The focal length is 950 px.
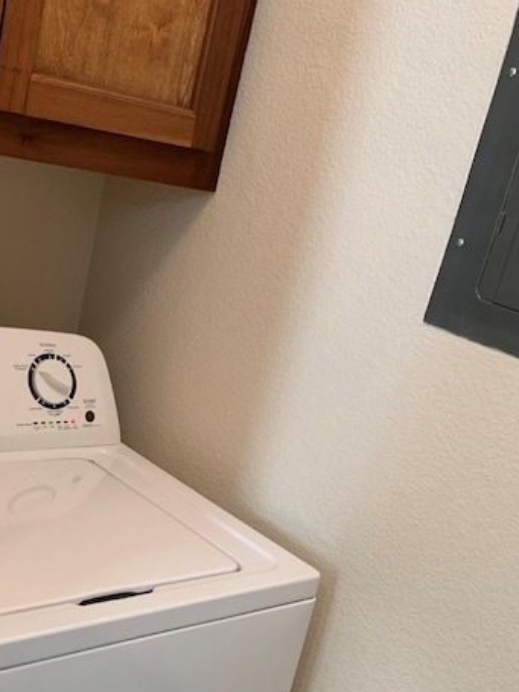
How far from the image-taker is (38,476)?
4.32ft

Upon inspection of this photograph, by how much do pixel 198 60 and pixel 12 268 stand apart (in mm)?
496

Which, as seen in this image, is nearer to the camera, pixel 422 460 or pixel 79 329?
pixel 422 460

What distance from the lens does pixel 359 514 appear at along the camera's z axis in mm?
1288

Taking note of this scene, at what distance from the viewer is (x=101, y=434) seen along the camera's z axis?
1484mm

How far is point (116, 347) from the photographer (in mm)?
1698

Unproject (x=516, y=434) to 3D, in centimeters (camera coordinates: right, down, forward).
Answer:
(30, 11, 113)

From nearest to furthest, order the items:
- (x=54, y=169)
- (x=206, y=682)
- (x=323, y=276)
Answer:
1. (x=206, y=682)
2. (x=323, y=276)
3. (x=54, y=169)

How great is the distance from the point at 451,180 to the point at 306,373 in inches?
13.1

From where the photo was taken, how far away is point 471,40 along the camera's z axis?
1185 millimetres

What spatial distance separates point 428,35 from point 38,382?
2.34ft

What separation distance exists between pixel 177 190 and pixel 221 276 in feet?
0.58

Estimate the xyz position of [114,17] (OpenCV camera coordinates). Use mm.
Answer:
(-190, -425, 1295)

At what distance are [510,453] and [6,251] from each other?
93 centimetres

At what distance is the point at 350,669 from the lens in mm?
1293

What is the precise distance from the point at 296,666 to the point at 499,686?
282 millimetres

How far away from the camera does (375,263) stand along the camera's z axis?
1283mm

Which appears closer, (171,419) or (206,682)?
(206,682)

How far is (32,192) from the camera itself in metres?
1.64

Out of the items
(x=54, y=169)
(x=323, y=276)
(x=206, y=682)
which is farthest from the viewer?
(x=54, y=169)

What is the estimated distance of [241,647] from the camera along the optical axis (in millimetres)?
1150

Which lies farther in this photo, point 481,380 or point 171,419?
point 171,419

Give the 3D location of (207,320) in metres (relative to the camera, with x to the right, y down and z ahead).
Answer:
(-0.08, -0.04, 1.52)
